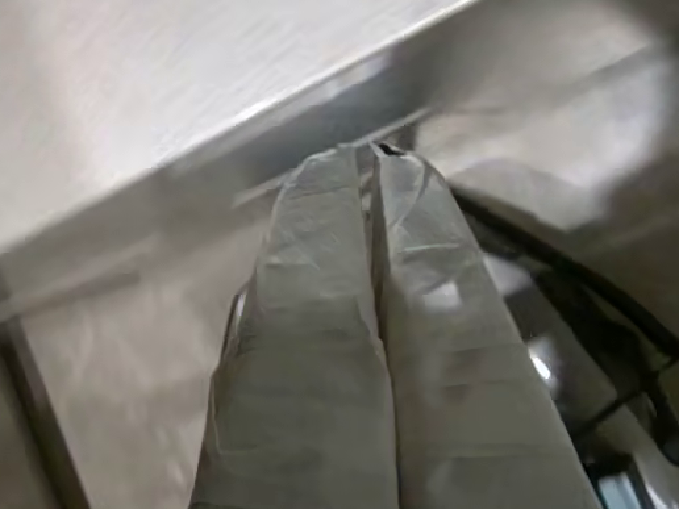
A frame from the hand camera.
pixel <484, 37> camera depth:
331mm.
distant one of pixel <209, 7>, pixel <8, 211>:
Pixel <8, 211>.
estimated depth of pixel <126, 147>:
392mm.
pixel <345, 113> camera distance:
371mm.
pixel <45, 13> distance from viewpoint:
398mm.
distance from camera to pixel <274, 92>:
358mm.
